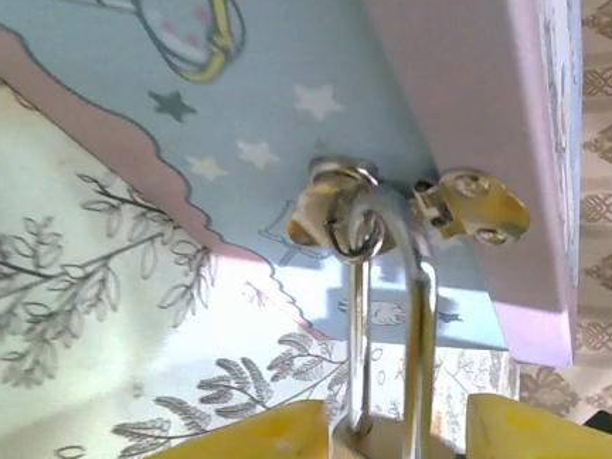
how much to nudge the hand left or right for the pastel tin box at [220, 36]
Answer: 2.1 centimetres left.
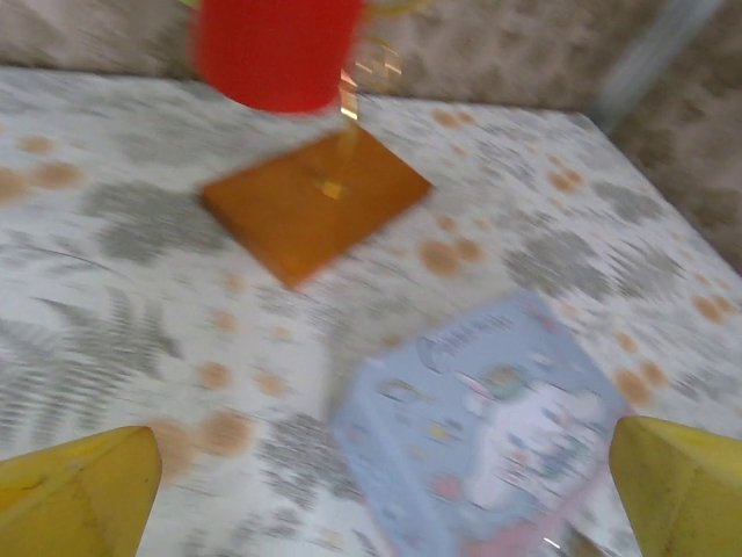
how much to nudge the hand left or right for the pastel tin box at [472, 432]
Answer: 5.3 centimetres right.
